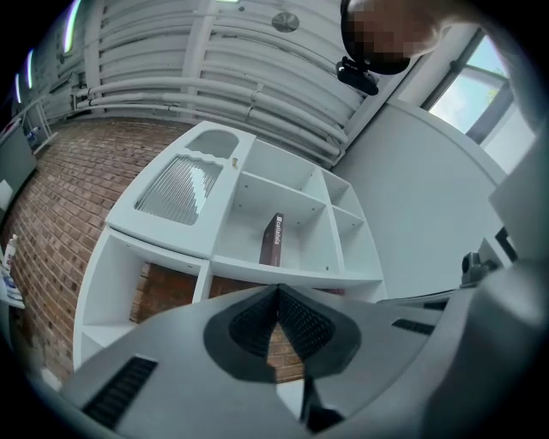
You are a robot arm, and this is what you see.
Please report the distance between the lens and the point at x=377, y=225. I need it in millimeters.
848 mm
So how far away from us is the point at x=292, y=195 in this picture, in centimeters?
52 cm
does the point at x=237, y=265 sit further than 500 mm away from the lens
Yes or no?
no
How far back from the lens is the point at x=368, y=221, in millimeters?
939 mm
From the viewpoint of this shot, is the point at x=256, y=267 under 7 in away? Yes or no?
no
